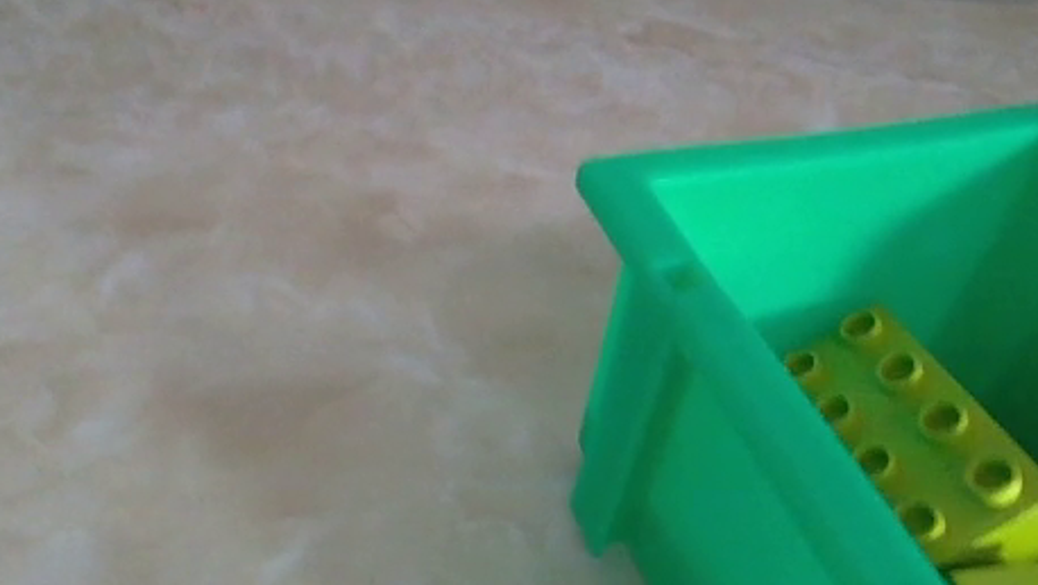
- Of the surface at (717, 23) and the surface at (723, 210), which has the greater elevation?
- The surface at (723, 210) is higher.
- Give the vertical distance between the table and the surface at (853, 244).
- Its height is 6 centimetres.
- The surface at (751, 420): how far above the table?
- It's 8 centimetres up.
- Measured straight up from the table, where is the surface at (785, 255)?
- It's 6 centimetres up.
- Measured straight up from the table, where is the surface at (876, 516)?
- Its height is 9 centimetres.
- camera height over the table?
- The camera is at 17 centimetres.
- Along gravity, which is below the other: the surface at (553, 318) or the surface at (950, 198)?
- It's the surface at (553, 318).
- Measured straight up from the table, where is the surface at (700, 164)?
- Its height is 8 centimetres.
